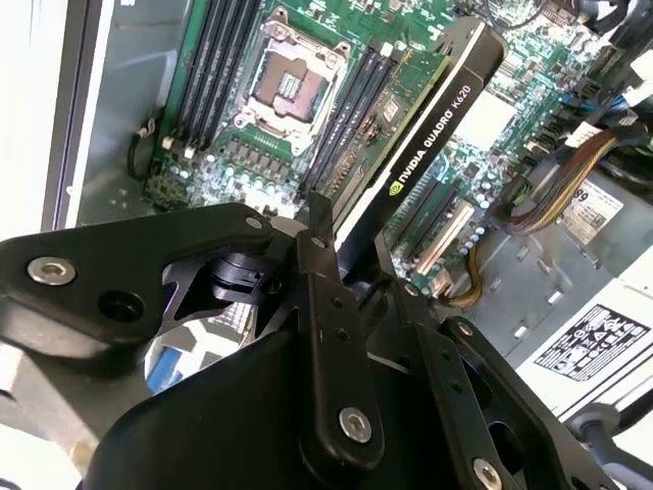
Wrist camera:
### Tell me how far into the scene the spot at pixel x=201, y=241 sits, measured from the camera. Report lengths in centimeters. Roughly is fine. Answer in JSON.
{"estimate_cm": 9}

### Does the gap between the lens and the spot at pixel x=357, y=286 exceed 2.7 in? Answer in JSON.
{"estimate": true}

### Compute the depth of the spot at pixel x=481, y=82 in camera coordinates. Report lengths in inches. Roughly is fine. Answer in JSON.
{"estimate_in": 4}

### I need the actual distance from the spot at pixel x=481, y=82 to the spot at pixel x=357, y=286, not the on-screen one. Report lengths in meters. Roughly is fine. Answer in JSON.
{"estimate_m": 0.07}

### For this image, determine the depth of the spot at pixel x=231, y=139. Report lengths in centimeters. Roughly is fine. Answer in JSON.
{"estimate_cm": 36}

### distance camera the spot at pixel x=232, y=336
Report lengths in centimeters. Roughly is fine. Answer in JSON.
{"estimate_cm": 30}

